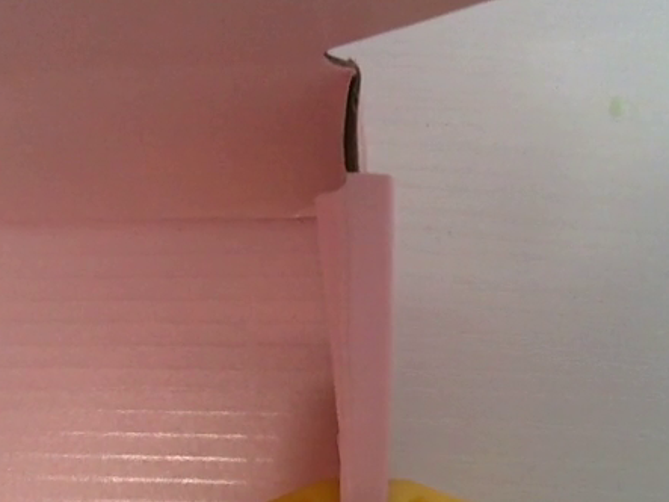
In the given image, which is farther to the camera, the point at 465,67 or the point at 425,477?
the point at 465,67

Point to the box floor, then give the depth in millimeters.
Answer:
(95, 372), 107 millimeters

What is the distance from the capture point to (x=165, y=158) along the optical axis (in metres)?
0.111

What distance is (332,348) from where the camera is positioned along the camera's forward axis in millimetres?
105

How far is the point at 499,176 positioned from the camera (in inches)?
4.83

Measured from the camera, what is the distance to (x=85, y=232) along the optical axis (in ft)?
0.375

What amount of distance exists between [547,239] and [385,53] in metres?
0.054

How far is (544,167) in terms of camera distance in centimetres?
12.2

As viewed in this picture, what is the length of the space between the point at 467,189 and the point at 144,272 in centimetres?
6.6

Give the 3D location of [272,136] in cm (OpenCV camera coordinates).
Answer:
(-1.1, -2.1, 11.2)

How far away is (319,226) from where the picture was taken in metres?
0.111

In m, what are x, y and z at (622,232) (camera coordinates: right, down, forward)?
(0.058, -0.004, 0.117)

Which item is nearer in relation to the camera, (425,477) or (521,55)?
(425,477)

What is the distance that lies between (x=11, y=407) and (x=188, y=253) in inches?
1.65

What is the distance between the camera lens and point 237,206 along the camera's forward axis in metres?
0.113

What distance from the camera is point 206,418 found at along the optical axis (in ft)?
0.342

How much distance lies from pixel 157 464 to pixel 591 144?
0.106 m
